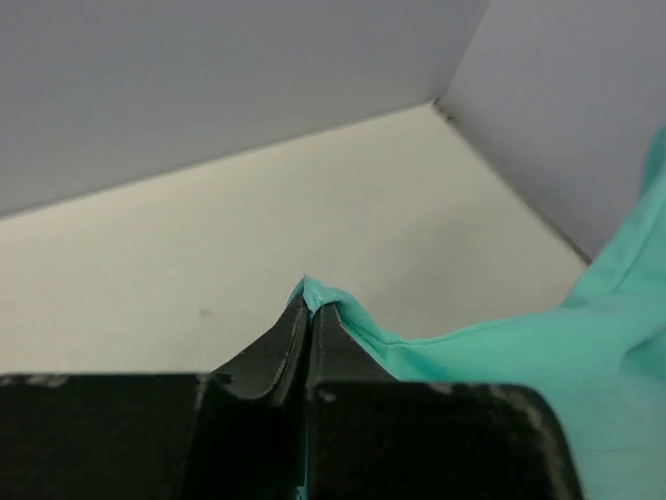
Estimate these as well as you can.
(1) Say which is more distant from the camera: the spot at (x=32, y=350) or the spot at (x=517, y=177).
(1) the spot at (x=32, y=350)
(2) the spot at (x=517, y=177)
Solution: (2) the spot at (x=517, y=177)
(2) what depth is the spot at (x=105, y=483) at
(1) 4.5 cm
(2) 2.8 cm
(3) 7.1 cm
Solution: (2) 2.8 cm
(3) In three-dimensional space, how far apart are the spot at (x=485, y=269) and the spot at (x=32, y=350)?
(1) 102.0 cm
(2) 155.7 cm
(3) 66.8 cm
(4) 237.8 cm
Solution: (3) 66.8 cm
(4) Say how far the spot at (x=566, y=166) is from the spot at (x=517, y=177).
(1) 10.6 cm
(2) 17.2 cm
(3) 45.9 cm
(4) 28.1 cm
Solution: (1) 10.6 cm
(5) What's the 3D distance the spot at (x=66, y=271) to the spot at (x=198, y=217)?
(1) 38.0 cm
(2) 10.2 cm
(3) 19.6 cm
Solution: (3) 19.6 cm
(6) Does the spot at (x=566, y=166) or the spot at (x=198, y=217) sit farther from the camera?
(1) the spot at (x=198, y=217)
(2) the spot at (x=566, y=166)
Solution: (2) the spot at (x=566, y=166)
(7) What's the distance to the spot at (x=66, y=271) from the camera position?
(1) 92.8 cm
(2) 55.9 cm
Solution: (2) 55.9 cm
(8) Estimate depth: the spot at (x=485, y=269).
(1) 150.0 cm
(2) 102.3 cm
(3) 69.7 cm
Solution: (3) 69.7 cm
